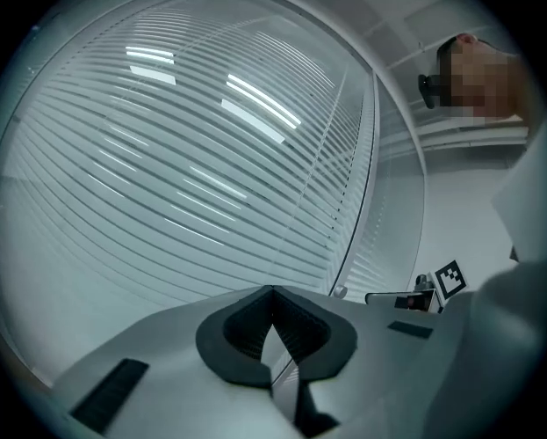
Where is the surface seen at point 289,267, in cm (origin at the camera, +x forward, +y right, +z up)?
(24.5, 3.1, -9.3)

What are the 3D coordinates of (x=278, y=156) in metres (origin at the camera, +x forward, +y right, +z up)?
(0.225, 0.010, 0.114)

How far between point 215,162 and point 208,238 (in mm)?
114

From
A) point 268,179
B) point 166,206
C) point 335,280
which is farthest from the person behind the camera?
point 335,280

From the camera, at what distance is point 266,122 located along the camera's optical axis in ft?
0.693

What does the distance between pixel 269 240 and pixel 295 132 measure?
21.8 cm

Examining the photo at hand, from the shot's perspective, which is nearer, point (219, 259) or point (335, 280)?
point (219, 259)

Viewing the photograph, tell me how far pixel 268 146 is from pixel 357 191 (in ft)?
0.896

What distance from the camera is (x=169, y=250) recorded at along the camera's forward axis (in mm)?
156

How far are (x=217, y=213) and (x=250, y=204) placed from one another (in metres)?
0.053

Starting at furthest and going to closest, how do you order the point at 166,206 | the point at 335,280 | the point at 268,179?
the point at 335,280
the point at 268,179
the point at 166,206

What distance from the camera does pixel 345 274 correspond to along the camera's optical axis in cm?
31.7

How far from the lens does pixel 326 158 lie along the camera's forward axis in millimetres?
278

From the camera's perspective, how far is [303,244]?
0.847 ft

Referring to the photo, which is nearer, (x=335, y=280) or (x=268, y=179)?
(x=268, y=179)

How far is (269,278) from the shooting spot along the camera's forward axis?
0.740ft

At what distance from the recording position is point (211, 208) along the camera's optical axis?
7.11 inches

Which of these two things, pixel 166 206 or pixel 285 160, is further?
pixel 285 160

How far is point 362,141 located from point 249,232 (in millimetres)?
447

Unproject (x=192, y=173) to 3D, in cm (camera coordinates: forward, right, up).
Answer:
(16.7, -11.5, 6.6)

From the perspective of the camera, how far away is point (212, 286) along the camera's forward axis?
0.182 m

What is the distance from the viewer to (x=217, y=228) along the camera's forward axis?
0.608ft

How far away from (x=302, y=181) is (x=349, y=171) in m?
0.182
